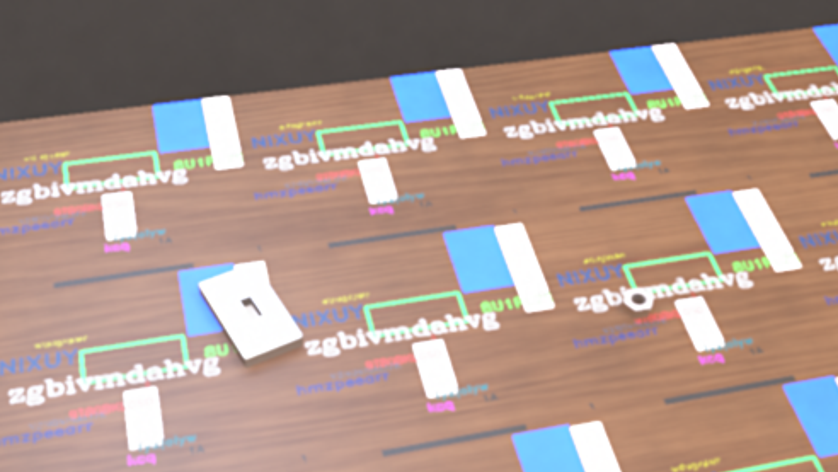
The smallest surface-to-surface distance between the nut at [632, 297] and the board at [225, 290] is 7 inches.
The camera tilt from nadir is 46°.
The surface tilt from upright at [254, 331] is 90°.
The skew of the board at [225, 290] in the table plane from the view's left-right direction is 61°.
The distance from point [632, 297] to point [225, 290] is 9 inches.
